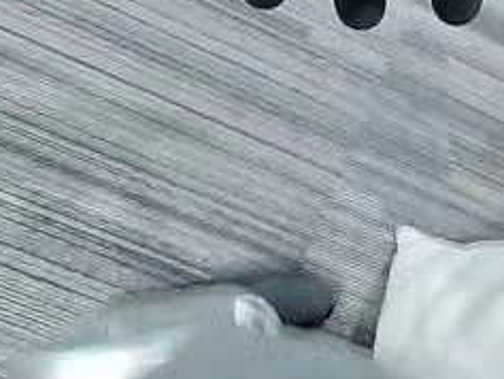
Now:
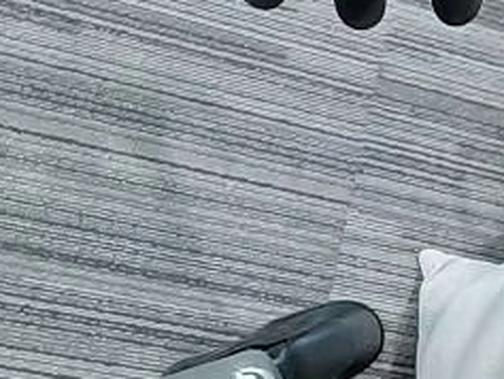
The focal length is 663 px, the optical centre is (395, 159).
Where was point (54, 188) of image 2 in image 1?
[73, 107]
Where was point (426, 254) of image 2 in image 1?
[402, 230]
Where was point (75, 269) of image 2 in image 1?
[75, 183]
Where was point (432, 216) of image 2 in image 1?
[414, 200]
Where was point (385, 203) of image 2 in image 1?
[373, 181]
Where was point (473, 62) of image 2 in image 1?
[474, 71]
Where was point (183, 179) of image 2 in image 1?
[193, 123]
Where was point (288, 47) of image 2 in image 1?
[308, 26]
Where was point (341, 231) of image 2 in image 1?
[328, 197]
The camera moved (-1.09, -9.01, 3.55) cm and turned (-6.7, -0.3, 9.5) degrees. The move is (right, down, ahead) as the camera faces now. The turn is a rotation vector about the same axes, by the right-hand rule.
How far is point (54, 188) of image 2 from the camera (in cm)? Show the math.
Same point in image 1: (73, 107)
Lens distortion: small
Without the rotation = (73, 107) rotated by (6.7, 0.3, -9.5) degrees = (63, 83)
Parallax in y = 83 - 188 = -105 px
Pixels from centre = 83 - 159 = -76 px
Depth = (focal length * move down - pixels from centre * move ahead) / parallax = (663 * (-9.01) - (-76) * 3.55) / (-105) = (-5973.63 - (-269.8)) / (-105) = -5703.83 / (-105) = 54.3 cm
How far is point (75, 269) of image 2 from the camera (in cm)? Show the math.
Same point in image 1: (75, 183)
Lens distortion: small
Without the rotation = (75, 183) rotated by (6.7, 0.3, -9.5) degrees = (82, 158)
Parallax in y = 158 - 269 = -111 px
Pixels from centre = 158 - 159 = -1 px
Depth = (focal length * move down - pixels from centre * move ahead) / parallax = (663 * (-9.01) - (-1) * 3.55) / (-111) = (-5973.63 - (-3.55)) / (-111) = -5970.08 / (-111) = 53.8 cm
